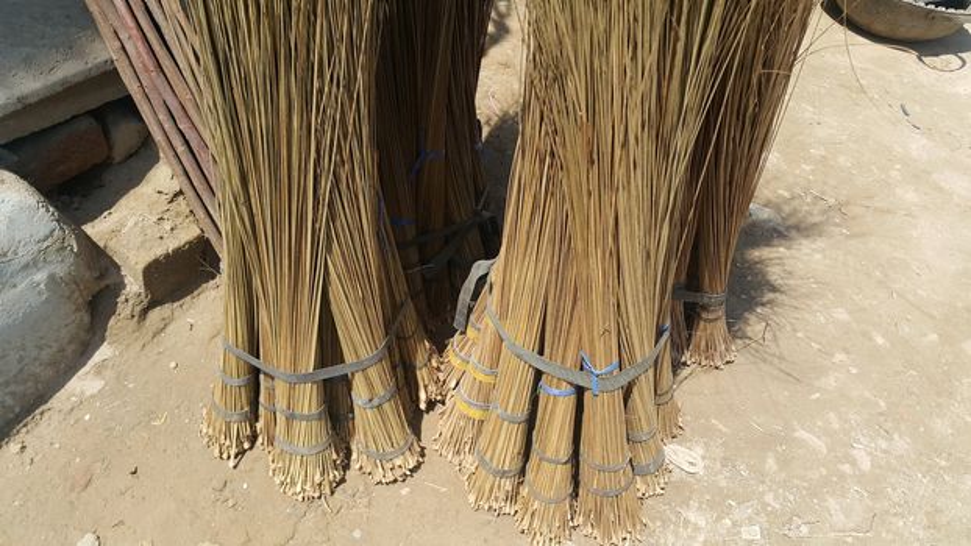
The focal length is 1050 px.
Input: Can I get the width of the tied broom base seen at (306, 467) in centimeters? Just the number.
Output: 8
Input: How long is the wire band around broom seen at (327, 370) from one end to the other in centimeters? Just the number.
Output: 19
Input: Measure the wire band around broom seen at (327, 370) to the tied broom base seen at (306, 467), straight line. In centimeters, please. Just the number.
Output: 13
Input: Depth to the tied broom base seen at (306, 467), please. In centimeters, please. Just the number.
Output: 123
